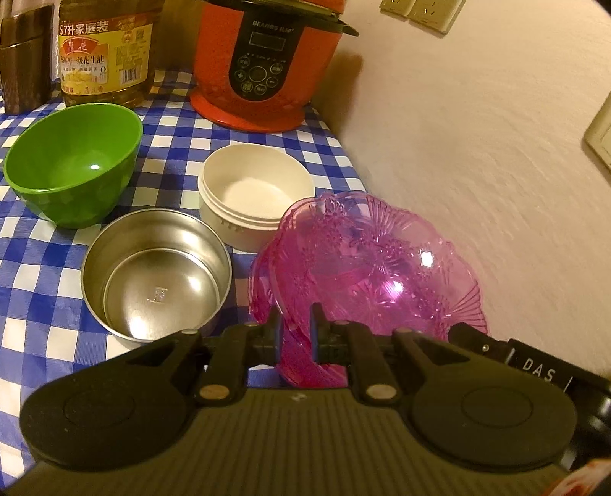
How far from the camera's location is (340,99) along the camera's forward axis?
0.476 meters

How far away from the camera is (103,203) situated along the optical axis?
0.210 m

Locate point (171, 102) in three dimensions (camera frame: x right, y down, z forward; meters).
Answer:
(-0.213, -0.233, 0.404)

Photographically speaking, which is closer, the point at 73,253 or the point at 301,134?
the point at 73,253

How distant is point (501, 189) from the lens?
0.726 feet

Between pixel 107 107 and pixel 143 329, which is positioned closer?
pixel 143 329

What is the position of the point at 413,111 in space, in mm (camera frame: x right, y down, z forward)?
(151, -169, 323)

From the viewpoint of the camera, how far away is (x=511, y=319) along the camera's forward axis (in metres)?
0.208

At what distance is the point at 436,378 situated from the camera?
0.198 ft

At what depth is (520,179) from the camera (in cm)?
20.1

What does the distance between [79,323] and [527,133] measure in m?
0.424

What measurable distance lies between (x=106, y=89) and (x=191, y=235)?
0.294 metres

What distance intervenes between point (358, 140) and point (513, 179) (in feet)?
0.903

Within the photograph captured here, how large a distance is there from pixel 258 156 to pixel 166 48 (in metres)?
0.373

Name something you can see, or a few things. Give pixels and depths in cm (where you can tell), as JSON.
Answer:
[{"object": "green bowl", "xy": [75, 163], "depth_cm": 24.2}, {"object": "wall", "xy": [477, 152], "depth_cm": 24.4}, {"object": "dark brown container", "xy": [25, 57]}, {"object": "steel bowl", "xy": [156, 275], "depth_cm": 22.4}, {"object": "white tub", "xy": [253, 190], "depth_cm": 32.5}, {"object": "red pressure cooker", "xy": [264, 61], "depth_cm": 31.0}]

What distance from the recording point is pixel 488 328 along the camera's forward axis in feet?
0.759

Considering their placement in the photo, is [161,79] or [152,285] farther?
[161,79]

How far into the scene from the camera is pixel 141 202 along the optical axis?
267 mm
